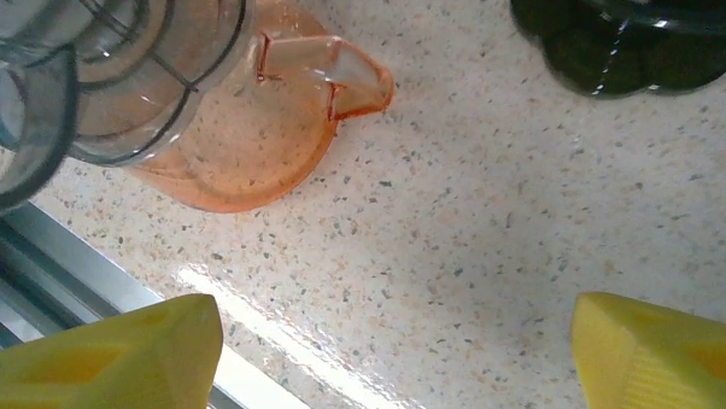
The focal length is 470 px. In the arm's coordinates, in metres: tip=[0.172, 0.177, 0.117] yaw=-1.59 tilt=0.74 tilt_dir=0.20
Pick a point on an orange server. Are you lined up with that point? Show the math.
Orange server: at (241, 150)
Going straight down, the gripper lands at: (446, 291)
Gap right in the picture ≈ -0.095 m
Gap up in the picture ≈ 0.065 m
Picture right, in the arm's axes = (cos(yaw), sin(yaw)) = (cos(-1.59), sin(-1.59)) = (-0.019, -1.000)
Picture up, in the arm's axes = (-sin(yaw), cos(yaw)) = (1.000, -0.019)
Move = gap right × picture right + gap up × picture up = -0.095 × (-0.019, -1.000) + 0.065 × (1.000, -0.019) = (0.067, 0.094) m
New position = tip + move = (0.172, 0.177) + (0.067, 0.094) = (0.239, 0.271) m
Distance to move = √(0.067² + 0.094²) = 0.115 m
Lined up (within 0.02 m)? 0.115 ≥ 0.02, so no
